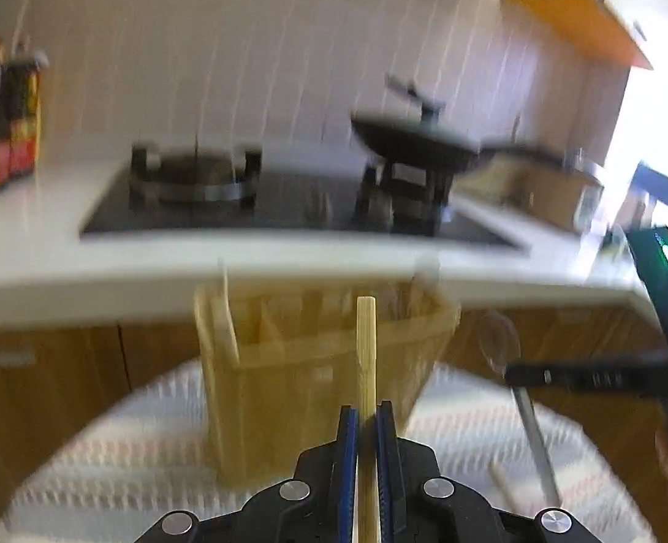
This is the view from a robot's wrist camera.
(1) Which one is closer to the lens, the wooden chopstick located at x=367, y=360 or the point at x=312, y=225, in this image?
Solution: the wooden chopstick located at x=367, y=360
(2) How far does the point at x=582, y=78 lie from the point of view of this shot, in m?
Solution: 1.090 m
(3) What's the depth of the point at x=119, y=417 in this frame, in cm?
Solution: 29.0 cm
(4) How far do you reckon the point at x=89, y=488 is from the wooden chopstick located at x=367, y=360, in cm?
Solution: 26.7 cm
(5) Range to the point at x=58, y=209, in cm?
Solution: 41.8 cm
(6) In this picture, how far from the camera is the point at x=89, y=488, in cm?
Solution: 21.8 cm
